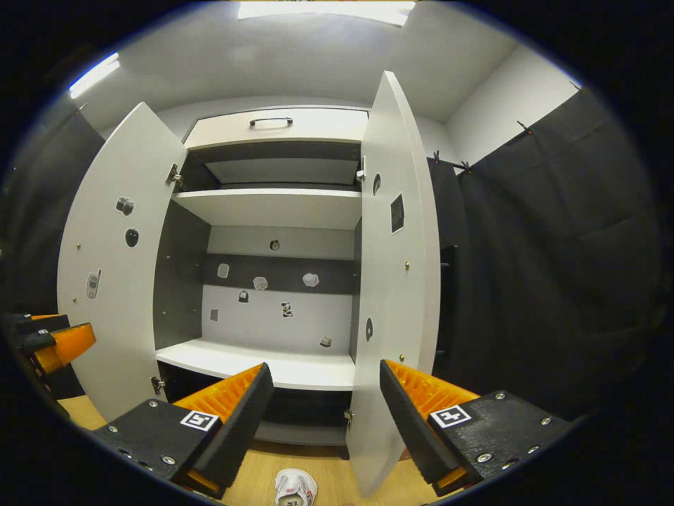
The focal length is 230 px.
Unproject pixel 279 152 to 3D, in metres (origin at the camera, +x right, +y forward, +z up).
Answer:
(-0.149, 0.525, 0.302)

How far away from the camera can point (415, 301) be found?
0.175 m

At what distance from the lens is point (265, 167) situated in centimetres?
60.3

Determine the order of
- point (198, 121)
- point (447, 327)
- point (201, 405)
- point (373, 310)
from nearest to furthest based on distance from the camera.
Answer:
1. point (201, 405)
2. point (373, 310)
3. point (198, 121)
4. point (447, 327)

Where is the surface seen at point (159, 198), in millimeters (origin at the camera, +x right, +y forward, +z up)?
(-398, 376, 145)

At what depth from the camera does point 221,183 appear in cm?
68.3

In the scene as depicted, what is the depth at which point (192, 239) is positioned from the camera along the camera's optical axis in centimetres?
56.7

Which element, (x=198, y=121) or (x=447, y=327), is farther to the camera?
(x=447, y=327)

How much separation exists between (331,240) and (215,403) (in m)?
0.680

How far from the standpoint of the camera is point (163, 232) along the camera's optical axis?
0.415m

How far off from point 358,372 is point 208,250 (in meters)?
0.631

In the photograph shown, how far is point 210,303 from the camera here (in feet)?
2.100

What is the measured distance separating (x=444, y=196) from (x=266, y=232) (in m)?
0.838

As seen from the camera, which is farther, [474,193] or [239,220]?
[474,193]

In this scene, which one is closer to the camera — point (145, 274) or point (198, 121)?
point (145, 274)

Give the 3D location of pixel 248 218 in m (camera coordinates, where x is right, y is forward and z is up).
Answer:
(-0.264, 0.631, 0.118)

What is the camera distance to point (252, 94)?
1.547 metres

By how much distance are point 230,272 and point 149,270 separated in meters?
0.314

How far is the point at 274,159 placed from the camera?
1.832ft

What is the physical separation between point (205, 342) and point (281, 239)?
45.9 cm

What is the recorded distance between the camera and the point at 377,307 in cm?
29.1

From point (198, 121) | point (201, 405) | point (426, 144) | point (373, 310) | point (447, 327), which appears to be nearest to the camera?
point (201, 405)

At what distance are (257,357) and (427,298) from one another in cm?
52.8
